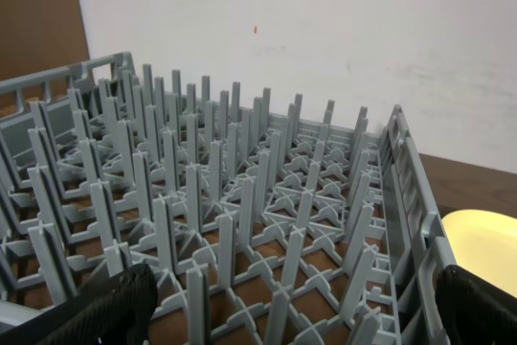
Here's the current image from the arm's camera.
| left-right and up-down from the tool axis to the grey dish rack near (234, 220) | left by 4cm; down by 6cm |
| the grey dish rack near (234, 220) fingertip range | 14cm |
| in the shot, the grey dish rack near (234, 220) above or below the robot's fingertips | above |
